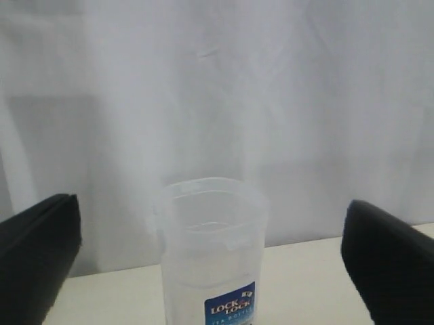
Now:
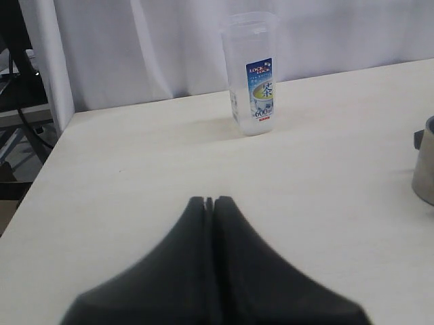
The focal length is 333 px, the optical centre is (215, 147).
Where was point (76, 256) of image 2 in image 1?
out of view
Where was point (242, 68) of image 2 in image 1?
[196, 308]
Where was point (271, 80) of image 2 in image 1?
[252, 319]
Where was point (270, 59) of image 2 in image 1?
[252, 284]
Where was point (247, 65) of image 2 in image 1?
[207, 301]
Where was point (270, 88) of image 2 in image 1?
out of view
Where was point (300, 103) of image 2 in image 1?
[285, 309]
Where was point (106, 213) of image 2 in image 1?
out of view
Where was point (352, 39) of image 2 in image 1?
[343, 195]
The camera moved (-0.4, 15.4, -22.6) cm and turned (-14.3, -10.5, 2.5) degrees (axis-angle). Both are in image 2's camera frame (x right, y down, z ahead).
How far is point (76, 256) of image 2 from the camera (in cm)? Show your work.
Match in image 1: out of view, so can't triangulate
Depth ≈ 36.0 cm
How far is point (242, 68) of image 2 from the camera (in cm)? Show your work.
Match in image 1: (196, 308)
Lens distortion: small
With the camera's turn undone = (196, 308) rotated by (14.3, 10.5, -2.5) degrees = (261, 215)
Disparity in y = 215 − 68 = 147 px
Pixels from centre = 215 − 147 = 68 px
Depth = (focal length × move down − pixels from centre × move ahead) / disparity = (333 × 15.4 − 68 × (-22.6)) / 147 = (5128.2 − (-1536.8)) / 147 = 6665 / 147 = 45.3 cm
